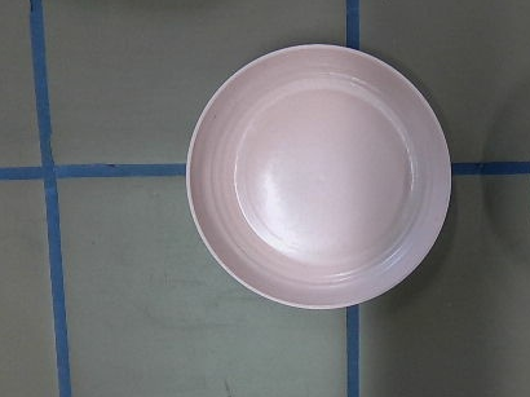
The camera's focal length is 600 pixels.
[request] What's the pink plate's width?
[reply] 202 mm
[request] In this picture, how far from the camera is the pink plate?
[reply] 478 mm
